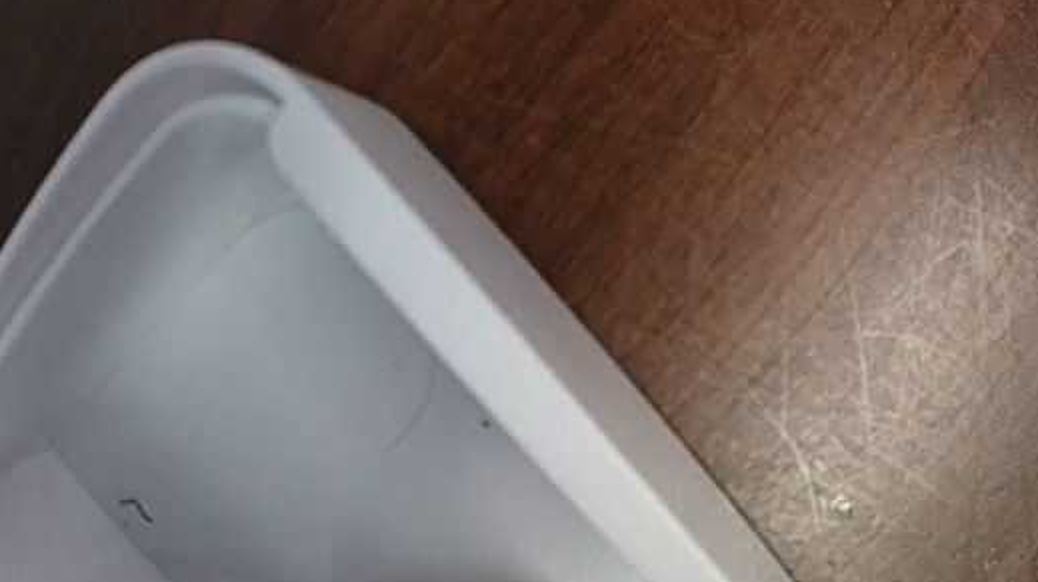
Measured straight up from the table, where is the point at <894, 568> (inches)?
Its height is 0.0 inches.
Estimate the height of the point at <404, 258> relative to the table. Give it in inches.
Its height is 1.7 inches.
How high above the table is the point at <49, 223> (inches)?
It's 1.6 inches up.
